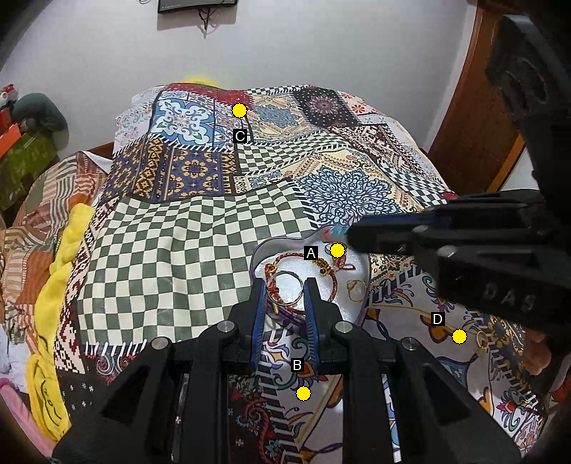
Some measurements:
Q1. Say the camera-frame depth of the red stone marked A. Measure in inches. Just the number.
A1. 7.5

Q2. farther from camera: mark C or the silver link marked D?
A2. mark C

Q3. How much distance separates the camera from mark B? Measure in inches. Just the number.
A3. 5.1

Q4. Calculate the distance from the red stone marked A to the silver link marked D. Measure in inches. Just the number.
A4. 5.6

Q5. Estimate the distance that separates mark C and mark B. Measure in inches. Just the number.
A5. 22.0

